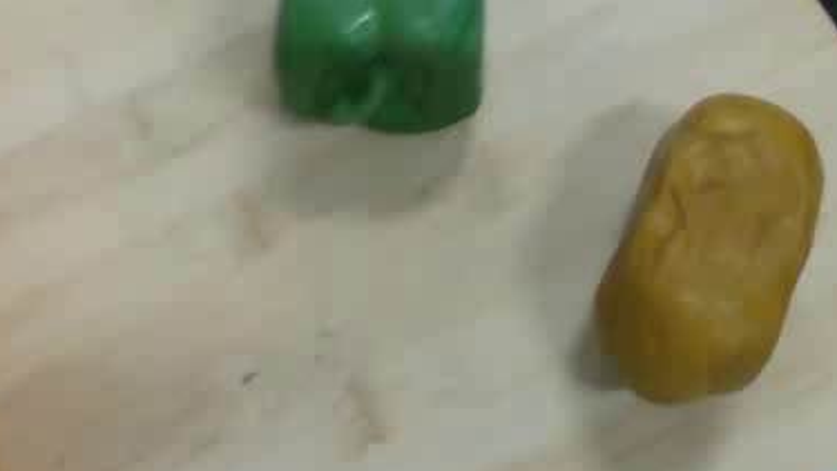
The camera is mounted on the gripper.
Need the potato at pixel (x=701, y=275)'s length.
about 3.5 inches
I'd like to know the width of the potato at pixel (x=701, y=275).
about 1.8 inches
